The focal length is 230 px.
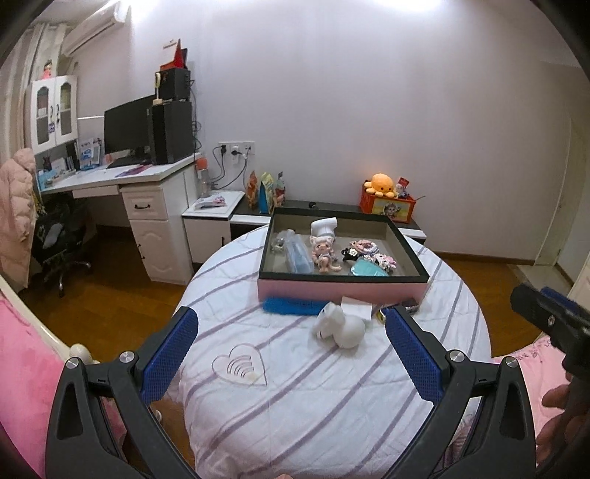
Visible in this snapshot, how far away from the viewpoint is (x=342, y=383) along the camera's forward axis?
23.0 cm

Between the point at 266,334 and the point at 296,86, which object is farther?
the point at 296,86

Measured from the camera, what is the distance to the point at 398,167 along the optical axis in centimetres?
135.8

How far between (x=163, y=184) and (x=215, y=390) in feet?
3.466

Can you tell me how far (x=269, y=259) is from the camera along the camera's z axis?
431mm

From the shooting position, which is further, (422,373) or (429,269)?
(429,269)

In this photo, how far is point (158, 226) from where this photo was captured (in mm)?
1093

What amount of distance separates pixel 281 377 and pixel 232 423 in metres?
0.083

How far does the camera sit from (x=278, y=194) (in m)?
1.308

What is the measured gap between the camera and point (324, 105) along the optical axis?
3.933 ft

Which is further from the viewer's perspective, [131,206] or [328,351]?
[131,206]

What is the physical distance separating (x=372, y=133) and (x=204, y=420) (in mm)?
1537

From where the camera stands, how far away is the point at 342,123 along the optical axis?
1.250m

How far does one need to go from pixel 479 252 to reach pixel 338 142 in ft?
5.712

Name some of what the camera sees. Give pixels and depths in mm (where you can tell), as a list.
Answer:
- chef-hat doll [325,248]: 396 mm
- white box [356,310]: 312 mm
- clear blue pouch [298,256]
- white figurine [341,324]: 270 mm
- bed [295,405]: 205 mm
- blue brush [291,306]: 326 mm

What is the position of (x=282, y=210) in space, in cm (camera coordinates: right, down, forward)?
(-1.6, -7.2, 51.5)

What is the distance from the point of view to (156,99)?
0.910 meters

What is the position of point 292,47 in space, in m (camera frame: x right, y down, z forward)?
(0.017, -1.189, 1.002)
